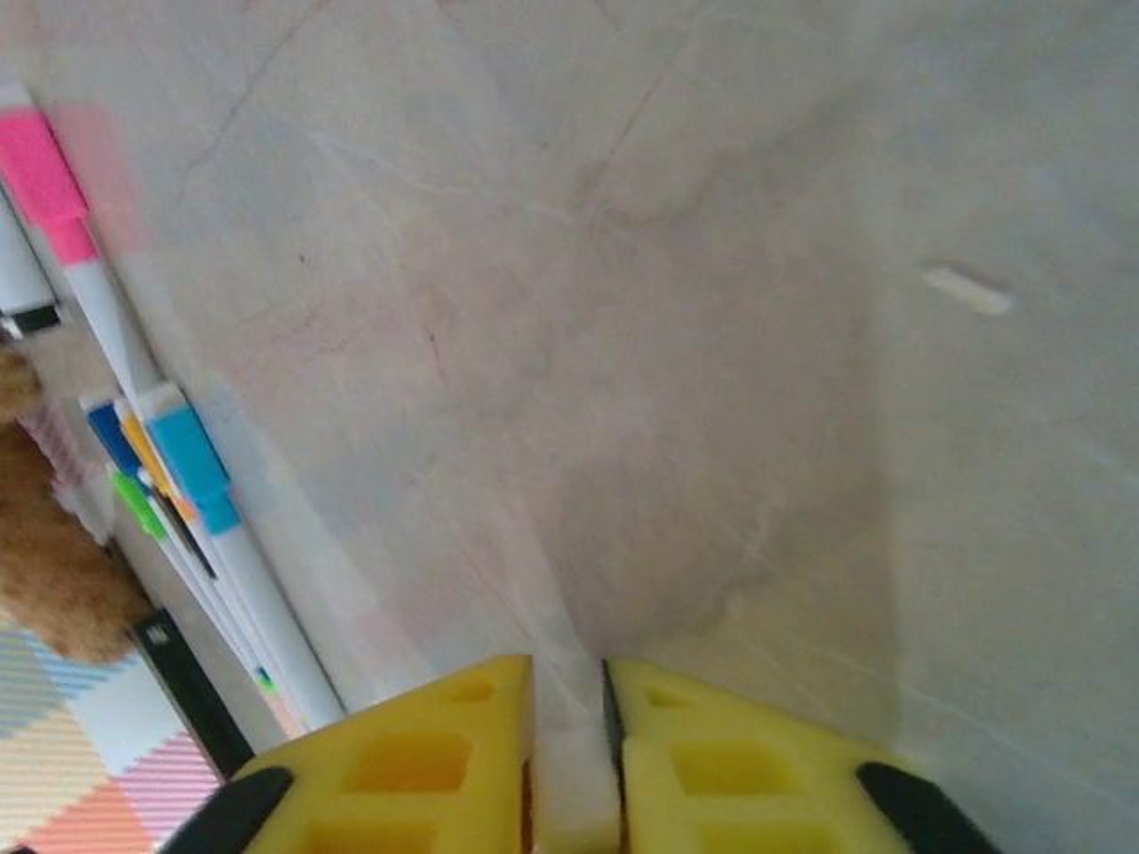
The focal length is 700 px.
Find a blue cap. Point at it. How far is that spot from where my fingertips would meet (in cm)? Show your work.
Where the fingertips would meet: pixel (572, 693), depth: about 9.3 cm
Blue cap: pixel (180, 436), depth: about 18.1 cm
Ahead = object depth - fingertip depth = 18.1 - 9.3 = 8.8 cm
Right of the fingertips: about -10.1 cm
Down from the fingertips: about -3.3 cm
Total distance = sqrt(ahead^2 + right^2 + down^2) = sqrt(8.8^2 + (-10.1)^2 + (-3.3)^2) = 13.8 cm
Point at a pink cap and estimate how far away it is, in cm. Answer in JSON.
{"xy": [32, 168], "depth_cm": 16.6}
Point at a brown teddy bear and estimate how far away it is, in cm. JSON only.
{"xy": [64, 588], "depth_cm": 42.4}
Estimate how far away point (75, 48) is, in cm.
13.4
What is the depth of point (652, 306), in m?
0.062
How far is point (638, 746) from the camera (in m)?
0.066
